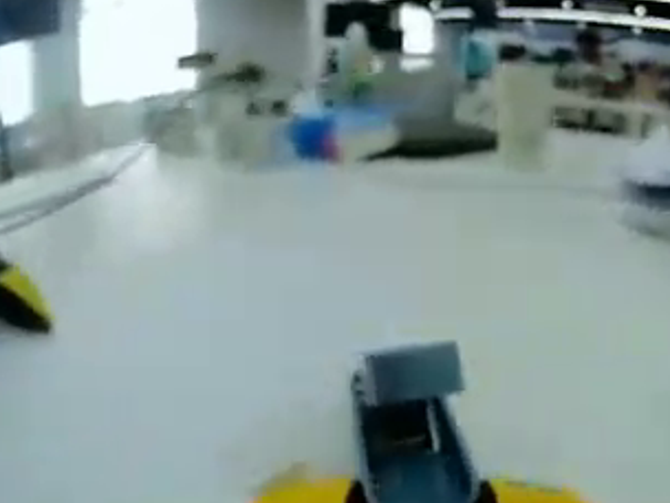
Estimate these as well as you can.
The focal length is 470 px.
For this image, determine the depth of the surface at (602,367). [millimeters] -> 167 mm
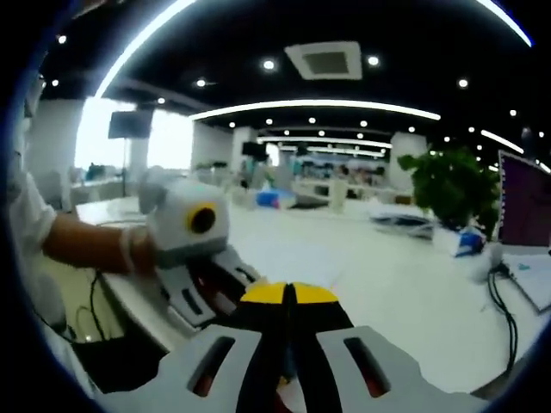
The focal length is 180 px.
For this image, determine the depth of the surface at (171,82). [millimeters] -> 2812 mm
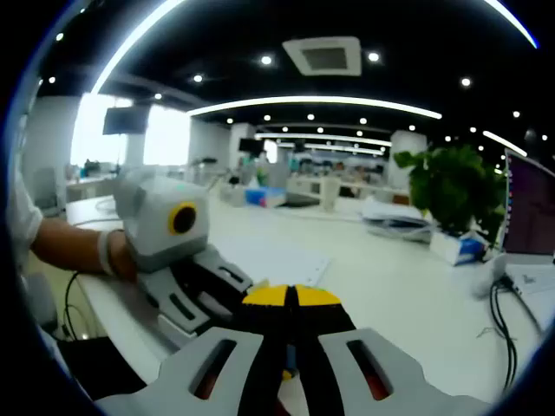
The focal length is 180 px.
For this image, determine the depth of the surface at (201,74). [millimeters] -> 2817 mm
